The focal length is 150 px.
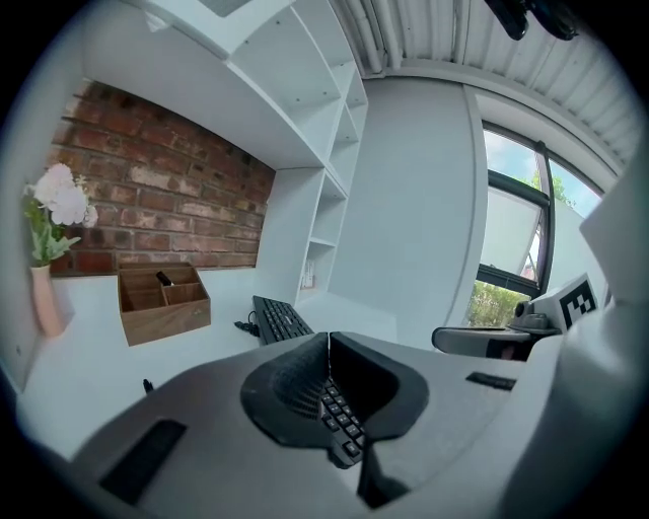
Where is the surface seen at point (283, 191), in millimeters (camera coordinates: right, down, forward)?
(-167, -266, 562)

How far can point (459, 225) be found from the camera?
2.626 ft

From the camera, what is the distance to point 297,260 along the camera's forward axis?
1.745ft

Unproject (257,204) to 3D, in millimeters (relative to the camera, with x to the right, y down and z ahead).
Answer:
(-315, -248, 643)

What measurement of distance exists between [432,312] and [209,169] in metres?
1.364

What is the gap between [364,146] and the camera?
3.387 feet

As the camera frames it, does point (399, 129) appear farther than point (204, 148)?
Yes

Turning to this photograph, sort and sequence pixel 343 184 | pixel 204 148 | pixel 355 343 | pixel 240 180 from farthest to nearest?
pixel 343 184 → pixel 240 180 → pixel 204 148 → pixel 355 343

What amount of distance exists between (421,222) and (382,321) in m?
0.696

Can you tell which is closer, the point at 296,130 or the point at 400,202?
the point at 296,130

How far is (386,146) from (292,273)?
1.163 meters

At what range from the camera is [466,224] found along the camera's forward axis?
78.1 cm

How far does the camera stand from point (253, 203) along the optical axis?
621 millimetres

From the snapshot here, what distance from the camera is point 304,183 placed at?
52.2 centimetres

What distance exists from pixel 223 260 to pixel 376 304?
932mm

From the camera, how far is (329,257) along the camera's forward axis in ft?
2.587

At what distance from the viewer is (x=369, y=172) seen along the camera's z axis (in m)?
1.020

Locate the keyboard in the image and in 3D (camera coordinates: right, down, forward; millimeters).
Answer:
(279, 319), at (-118, 156, 364)
